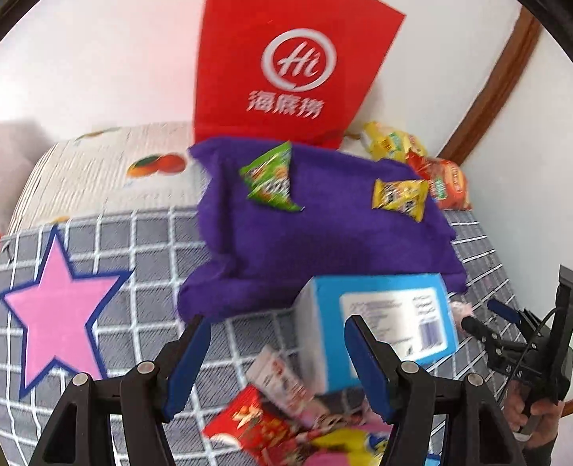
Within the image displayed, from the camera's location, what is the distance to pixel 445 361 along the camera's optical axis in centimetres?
22.5

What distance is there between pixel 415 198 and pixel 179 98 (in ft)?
1.311

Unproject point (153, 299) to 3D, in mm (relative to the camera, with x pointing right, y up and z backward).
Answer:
(-119, -57, -189)

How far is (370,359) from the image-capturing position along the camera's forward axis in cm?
7.6

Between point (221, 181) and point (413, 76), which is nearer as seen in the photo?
point (221, 181)

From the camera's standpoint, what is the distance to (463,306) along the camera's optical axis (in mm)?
261

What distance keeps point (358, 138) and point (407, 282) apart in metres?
0.368

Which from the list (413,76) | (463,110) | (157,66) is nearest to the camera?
(157,66)

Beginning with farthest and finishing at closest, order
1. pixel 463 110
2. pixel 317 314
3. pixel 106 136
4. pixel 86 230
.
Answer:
pixel 463 110 > pixel 106 136 > pixel 86 230 > pixel 317 314

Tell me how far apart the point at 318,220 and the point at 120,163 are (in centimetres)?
28.2

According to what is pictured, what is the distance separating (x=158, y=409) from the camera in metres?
0.050

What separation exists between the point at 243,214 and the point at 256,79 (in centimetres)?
16.1

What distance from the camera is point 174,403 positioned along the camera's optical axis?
58 millimetres

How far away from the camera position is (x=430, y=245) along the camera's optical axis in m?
0.325

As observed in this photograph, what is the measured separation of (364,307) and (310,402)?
86mm

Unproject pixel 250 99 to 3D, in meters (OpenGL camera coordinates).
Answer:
(-0.042, 0.164, -0.265)

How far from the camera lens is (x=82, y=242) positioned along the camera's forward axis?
191mm

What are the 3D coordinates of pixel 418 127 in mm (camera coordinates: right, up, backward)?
(340, 281, -523)

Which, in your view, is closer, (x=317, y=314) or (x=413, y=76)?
(x=317, y=314)

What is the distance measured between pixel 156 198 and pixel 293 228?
16.5 centimetres

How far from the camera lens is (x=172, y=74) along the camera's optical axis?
28.9 cm

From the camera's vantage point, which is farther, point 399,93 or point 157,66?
point 399,93

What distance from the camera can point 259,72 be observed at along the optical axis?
235 millimetres
